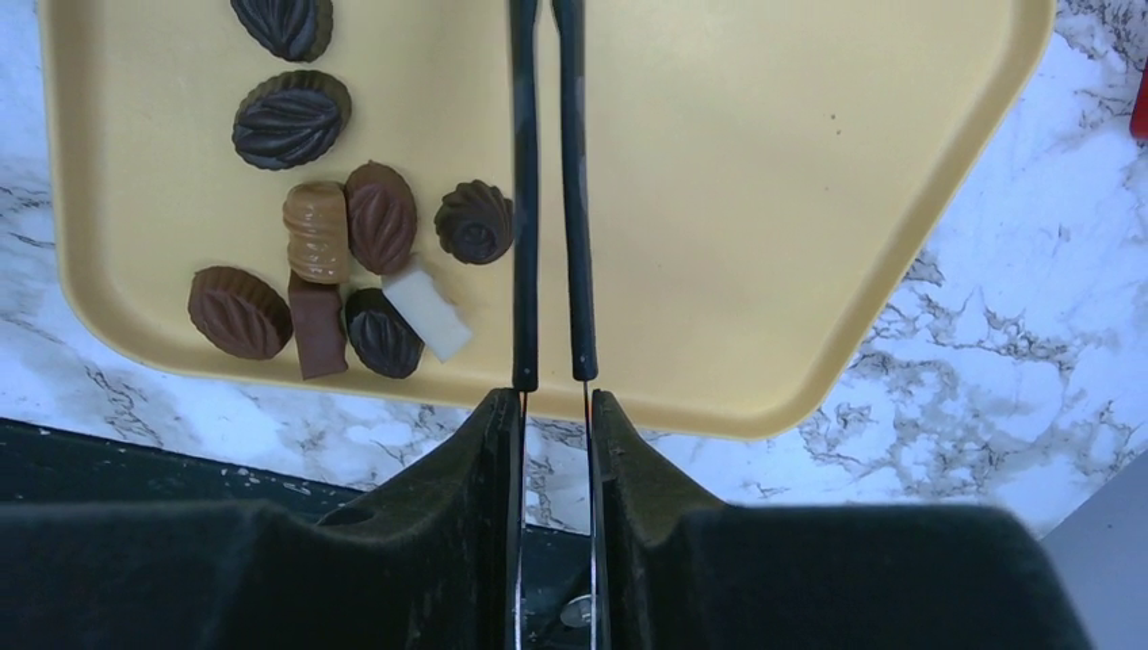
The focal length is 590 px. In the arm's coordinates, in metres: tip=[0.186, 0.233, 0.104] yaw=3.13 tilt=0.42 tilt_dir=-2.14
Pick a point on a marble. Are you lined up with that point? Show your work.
Marble: pixel (986, 406)
Going straight down, the gripper lands at: (509, 265)
Offset right in the image ≈ 0.281 m
Offset up in the image ≈ -0.127 m
Image right, in the arm's axes = (cos(yaw), sin(yaw)) = (cos(3.13), sin(3.13)) = (-1.000, 0.012)
Image up, in the arm's axes = (-sin(yaw), cos(yaw)) = (-0.012, -1.000)
Move = offset right × image right + offset up × image up = 0.281 × (-1.000, 0.012) + (-0.127) × (-0.012, -1.000) = (-0.279, 0.130) m
Target = tip + move = (0.186, 0.233) + (-0.279, 0.130) = (-0.093, 0.363) m
Length of the move = √((-0.279)² + 0.130²) = 0.308 m
Lined up (within 0.02 m)? 0.308 ≥ 0.02, so no
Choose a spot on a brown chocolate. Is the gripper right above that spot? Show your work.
Brown chocolate: pixel (381, 199)
Going straight down, the gripper lands at: (509, 265)
Offset right in the image ≈ -0.041 m
Offset up in the image ≈ 0.034 m
Image right, in the arm's axes = (cos(yaw), sin(yaw)) = (cos(3.13), sin(3.13)) = (-1.000, 0.012)
Image up, in the arm's axes = (-sin(yaw), cos(yaw)) = (-0.012, -1.000)
Move = offset right × image right + offset up × image up = -0.041 × (-1.000, 0.012) + 0.034 × (-0.012, -1.000) = (0.041, -0.034) m
Target = tip + move = (0.186, 0.233) + (0.041, -0.034) = (0.227, 0.199) m
Length of the move = √(0.041² + (-0.034)²) = 0.053 m
Lined up (within 0.02 m)? 0.053 ≥ 0.02, so no
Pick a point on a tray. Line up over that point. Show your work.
Tray: pixel (795, 118)
Going straight down, the gripper lands at: (509, 265)
Offset right in the image ≈ 0.110 m
Offset up in the image ≈ 0.049 m
Image right, in the arm's axes = (cos(yaw), sin(yaw)) = (cos(3.13), sin(3.13)) = (-1.000, 0.012)
Image up, in the arm's axes = (-sin(yaw), cos(yaw)) = (-0.012, -1.000)
Move = offset right × image right + offset up × image up = 0.110 × (-1.000, 0.012) + 0.049 × (-0.012, -1.000) = (-0.111, -0.048) m
Target = tip + move = (0.186, 0.233) + (-0.111, -0.048) = (0.075, 0.185) m
Length of the move = √((-0.111)² + (-0.048)²) = 0.121 m
Lined up before moving (within 0.02 m)? 0.121 ≥ 0.02, so no
